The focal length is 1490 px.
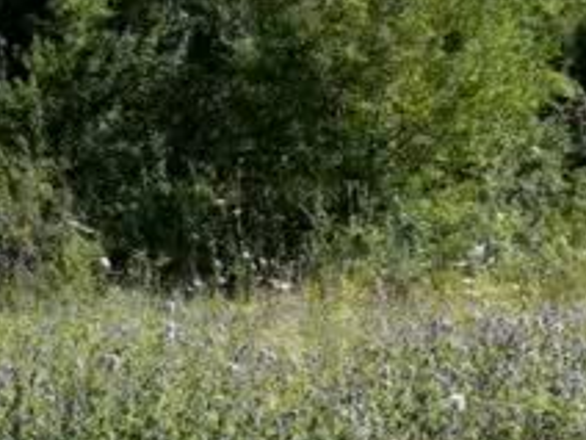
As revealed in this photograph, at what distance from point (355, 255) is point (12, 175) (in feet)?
8.65

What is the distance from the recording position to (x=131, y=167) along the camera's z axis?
15154mm

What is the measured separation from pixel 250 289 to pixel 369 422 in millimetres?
4901

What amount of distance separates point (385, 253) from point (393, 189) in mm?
3155

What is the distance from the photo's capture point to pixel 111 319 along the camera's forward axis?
681 centimetres

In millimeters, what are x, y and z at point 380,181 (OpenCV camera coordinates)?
(759, -339, 13414)

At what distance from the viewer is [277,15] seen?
14.4m

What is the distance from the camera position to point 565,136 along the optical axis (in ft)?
52.8

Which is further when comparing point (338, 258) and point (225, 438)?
point (338, 258)

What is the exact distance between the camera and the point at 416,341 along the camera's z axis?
19.2ft

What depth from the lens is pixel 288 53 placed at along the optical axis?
14093 millimetres

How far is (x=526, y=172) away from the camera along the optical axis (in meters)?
14.6

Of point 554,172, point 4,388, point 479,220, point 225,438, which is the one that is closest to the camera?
point 225,438

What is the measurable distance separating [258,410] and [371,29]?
9434 millimetres

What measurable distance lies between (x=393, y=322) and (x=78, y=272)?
124 inches

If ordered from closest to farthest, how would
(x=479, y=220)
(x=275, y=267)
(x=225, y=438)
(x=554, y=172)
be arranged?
(x=225, y=438) < (x=275, y=267) < (x=479, y=220) < (x=554, y=172)

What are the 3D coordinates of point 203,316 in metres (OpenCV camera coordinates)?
(-0.42, 0.46, 7.05)

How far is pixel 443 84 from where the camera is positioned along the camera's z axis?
1346 cm

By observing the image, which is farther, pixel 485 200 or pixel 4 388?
pixel 485 200

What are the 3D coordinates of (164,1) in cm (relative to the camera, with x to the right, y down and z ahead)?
(-170, -289, 1985)

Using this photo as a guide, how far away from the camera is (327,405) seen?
14.7 ft

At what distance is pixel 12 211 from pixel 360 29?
4433 millimetres

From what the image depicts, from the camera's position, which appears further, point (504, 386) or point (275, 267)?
point (275, 267)
